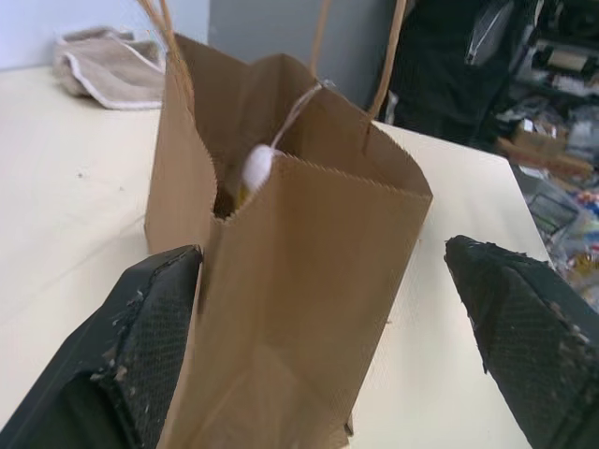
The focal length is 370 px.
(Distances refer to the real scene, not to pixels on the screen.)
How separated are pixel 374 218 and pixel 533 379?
68mm

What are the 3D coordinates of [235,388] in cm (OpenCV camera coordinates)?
(-2.9, 7.2, 16.7)

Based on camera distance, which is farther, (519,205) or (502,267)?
(519,205)

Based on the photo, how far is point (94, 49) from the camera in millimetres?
577

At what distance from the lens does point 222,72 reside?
237 millimetres

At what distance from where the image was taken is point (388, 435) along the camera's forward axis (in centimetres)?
20.4

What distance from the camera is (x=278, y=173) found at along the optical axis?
11.1 centimetres

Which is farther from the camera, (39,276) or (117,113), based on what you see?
(117,113)

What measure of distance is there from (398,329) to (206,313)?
19.9 centimetres

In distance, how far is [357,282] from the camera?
139 mm

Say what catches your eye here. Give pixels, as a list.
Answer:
- white plush toy (255,166)

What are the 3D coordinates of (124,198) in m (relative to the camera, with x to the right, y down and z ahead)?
(-0.163, -0.027, 0.347)

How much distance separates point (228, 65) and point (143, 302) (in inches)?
8.16

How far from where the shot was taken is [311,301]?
14.3cm

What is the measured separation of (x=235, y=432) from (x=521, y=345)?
0.459 feet

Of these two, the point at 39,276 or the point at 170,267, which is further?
the point at 39,276

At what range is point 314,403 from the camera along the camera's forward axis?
0.579 feet

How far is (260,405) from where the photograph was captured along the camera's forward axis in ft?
0.561
